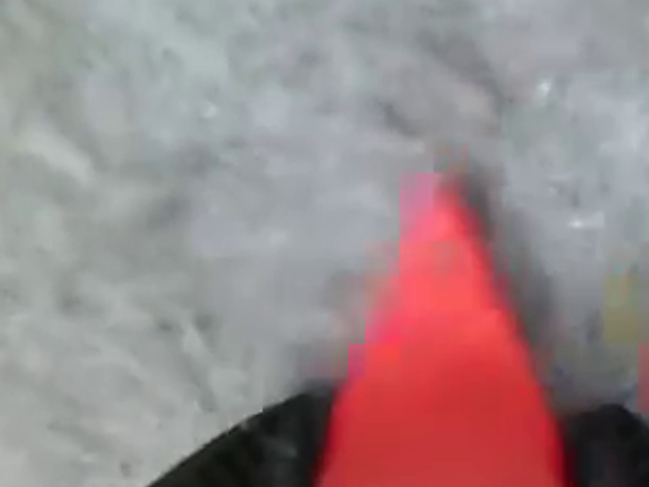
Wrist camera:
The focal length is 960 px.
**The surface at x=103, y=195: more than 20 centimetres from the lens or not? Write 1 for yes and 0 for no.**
0

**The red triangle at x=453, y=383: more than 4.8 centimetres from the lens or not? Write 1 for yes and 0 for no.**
1

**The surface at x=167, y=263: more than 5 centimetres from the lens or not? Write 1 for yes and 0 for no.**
1

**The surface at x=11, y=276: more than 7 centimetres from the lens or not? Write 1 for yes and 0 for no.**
1

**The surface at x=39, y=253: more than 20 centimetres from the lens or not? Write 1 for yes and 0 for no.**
0

